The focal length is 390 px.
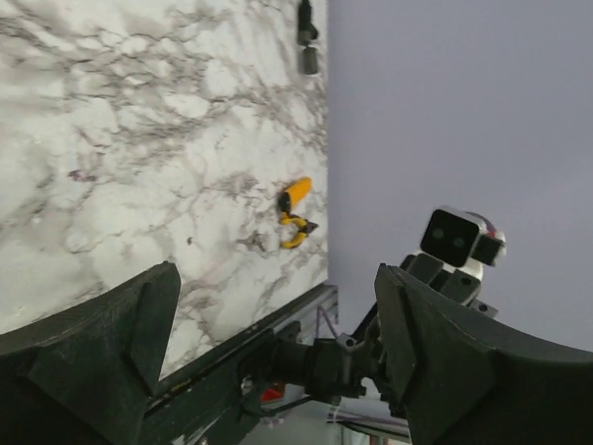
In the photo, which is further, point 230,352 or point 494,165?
point 494,165

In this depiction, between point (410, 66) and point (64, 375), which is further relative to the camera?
point (410, 66)

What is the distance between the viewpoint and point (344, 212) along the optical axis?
0.86 metres

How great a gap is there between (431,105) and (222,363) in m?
0.61

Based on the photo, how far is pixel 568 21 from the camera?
0.66m

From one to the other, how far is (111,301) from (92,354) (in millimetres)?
19

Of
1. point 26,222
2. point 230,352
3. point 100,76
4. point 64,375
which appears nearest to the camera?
point 64,375

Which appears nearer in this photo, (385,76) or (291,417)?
(291,417)

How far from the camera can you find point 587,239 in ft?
2.22

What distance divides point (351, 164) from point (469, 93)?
26.5 cm

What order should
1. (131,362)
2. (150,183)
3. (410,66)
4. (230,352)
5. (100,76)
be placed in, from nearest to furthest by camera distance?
(131,362) → (100,76) → (150,183) → (230,352) → (410,66)

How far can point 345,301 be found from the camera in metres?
0.88

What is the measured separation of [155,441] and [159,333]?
33.8 cm

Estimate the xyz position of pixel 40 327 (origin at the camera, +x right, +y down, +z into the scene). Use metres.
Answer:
(-0.057, 0.024, 0.085)

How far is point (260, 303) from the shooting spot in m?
0.58

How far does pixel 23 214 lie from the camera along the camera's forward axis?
269 mm

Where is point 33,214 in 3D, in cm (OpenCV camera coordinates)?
(-19.1, -0.6, 27.5)

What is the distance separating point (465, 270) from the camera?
315 millimetres

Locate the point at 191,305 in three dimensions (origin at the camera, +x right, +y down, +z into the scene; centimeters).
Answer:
(-12.0, 9.5, 43.9)

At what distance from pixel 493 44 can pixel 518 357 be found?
80.6 cm

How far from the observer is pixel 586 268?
0.68 meters

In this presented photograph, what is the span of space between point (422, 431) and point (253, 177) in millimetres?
482

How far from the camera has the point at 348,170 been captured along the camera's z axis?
2.772 ft
